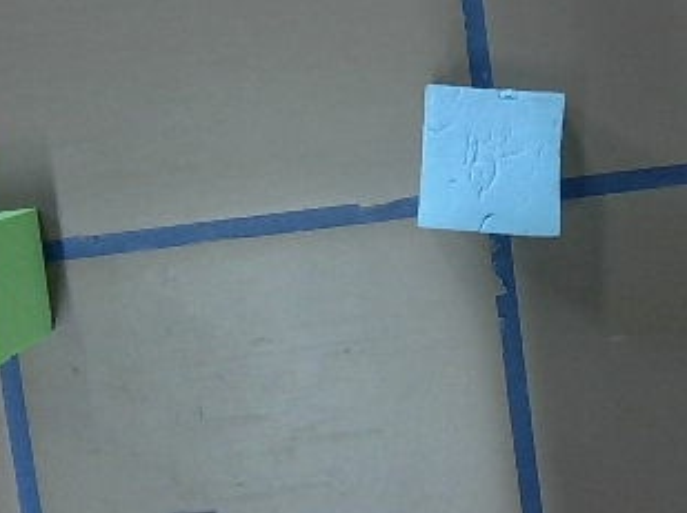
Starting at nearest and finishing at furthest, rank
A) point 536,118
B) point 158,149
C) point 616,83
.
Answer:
point 536,118 < point 616,83 < point 158,149

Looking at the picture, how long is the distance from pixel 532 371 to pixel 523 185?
11.2 cm

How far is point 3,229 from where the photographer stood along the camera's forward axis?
1.543ft

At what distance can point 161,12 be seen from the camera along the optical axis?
0.484 metres

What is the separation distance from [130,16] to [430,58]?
14.2cm

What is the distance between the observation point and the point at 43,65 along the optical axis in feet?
1.622

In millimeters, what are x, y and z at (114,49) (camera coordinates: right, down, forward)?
(-107, -97, 490)

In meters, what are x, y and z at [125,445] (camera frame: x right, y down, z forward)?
(-0.104, 0.090, 0.520)

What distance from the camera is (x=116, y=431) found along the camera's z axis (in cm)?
51.9

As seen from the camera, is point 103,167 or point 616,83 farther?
point 103,167

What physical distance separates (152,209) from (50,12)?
10.4cm

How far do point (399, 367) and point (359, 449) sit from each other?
0.045 metres

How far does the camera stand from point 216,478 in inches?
20.36

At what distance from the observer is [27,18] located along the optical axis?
492mm

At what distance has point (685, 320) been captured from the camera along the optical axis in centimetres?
47.9

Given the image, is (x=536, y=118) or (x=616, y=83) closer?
(x=536, y=118)

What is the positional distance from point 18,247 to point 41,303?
0.106 ft

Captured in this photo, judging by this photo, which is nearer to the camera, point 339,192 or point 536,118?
point 536,118

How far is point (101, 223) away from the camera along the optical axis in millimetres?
504

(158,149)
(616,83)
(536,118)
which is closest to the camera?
(536,118)

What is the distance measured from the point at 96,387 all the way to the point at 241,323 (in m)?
0.077

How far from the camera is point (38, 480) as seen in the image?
527mm

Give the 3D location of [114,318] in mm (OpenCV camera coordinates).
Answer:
(-108, 29, 510)
